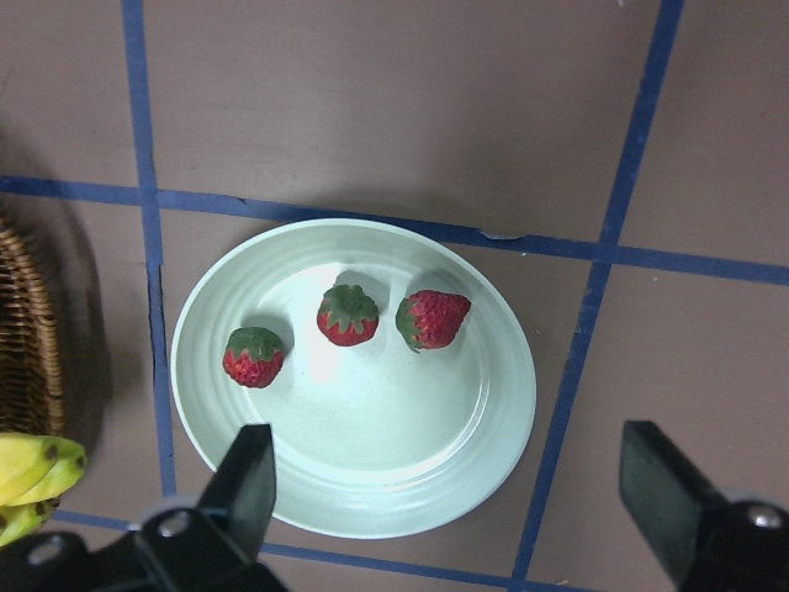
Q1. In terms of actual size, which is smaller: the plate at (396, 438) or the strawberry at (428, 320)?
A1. The strawberry

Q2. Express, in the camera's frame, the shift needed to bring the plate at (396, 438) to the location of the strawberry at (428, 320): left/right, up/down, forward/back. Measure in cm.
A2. 1.6 centimetres right; 7.3 centimetres up; 6.0 centimetres back

